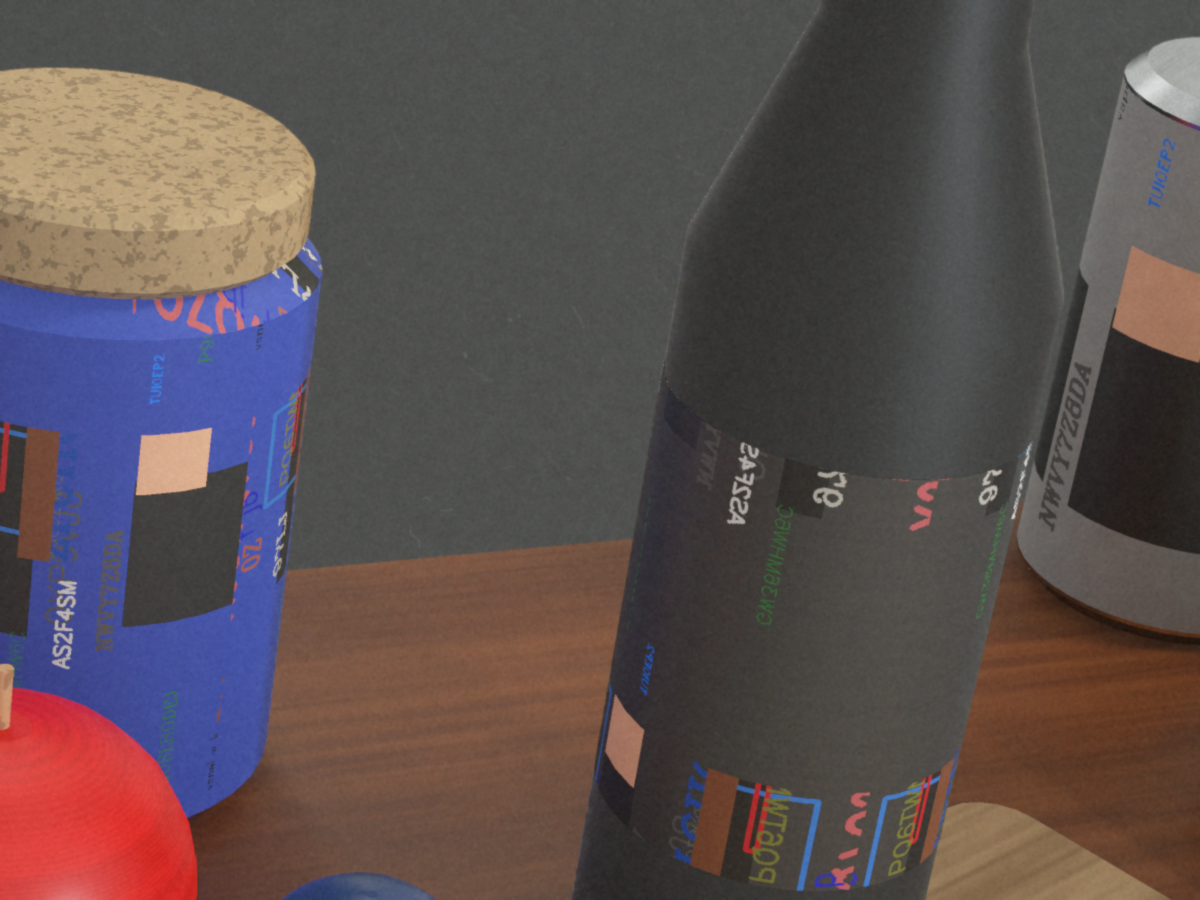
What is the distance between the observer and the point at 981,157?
45.7cm

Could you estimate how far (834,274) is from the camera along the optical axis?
45.8cm

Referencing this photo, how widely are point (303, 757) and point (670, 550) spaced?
130 millimetres

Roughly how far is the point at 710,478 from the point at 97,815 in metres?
0.11

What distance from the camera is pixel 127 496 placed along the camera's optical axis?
517mm

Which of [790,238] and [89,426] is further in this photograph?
[89,426]

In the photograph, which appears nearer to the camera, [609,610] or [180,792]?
[180,792]

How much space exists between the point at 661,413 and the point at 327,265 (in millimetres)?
1950

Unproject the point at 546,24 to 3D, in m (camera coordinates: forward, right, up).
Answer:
(3.053, -0.053, 0.421)

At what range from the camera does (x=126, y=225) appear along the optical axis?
0.50 metres

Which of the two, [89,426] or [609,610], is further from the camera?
[609,610]

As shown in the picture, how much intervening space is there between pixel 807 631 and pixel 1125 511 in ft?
0.70

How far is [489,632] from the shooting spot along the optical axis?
645 mm

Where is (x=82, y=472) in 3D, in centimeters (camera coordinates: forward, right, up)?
(51.3, -8.6, -0.4)

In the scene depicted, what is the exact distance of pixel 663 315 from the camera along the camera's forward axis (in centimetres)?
243.3

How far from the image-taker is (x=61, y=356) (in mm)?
504

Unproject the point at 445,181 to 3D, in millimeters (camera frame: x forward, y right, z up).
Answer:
(2625, -131, 228)

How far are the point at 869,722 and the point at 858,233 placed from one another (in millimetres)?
81

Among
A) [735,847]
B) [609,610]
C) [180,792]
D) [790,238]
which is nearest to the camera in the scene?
[790,238]

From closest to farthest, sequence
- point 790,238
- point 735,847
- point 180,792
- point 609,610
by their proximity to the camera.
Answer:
point 790,238
point 735,847
point 180,792
point 609,610

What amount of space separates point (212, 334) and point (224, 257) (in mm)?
13

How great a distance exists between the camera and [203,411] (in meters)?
0.52

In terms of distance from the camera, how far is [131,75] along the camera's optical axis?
558mm
